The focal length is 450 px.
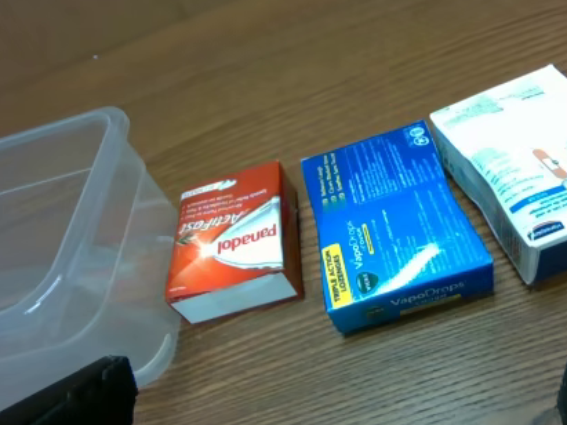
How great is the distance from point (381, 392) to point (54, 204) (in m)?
0.252

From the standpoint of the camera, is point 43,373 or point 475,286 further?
point 43,373

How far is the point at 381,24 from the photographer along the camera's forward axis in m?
0.412

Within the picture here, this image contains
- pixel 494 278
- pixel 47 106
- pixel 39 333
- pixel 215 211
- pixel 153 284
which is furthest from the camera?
pixel 47 106

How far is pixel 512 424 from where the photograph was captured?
0.176 m

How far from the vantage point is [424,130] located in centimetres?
26.2

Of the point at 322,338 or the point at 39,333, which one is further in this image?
the point at 322,338

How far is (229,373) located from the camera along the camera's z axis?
24.3cm

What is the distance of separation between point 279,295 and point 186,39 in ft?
1.287

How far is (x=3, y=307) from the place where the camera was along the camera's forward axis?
13.63 inches

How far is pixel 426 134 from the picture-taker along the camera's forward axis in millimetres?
259

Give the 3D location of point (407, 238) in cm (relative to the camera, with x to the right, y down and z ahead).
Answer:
(6.2, 1.3, 21.6)

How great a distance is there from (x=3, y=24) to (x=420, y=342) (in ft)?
1.987

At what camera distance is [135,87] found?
50.2cm

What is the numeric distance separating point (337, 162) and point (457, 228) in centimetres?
9.0

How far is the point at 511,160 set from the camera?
20.7 cm

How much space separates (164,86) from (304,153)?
220mm

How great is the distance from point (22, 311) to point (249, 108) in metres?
0.260

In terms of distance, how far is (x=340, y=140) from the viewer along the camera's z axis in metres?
0.330

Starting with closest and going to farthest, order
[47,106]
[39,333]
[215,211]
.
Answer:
[39,333]
[215,211]
[47,106]

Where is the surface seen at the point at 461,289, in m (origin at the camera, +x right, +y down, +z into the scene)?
(0.086, 0.037, 0.206)

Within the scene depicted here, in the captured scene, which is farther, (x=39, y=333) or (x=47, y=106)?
(x=47, y=106)

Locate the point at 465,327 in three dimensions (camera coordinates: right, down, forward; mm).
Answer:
(89, 56, 209)
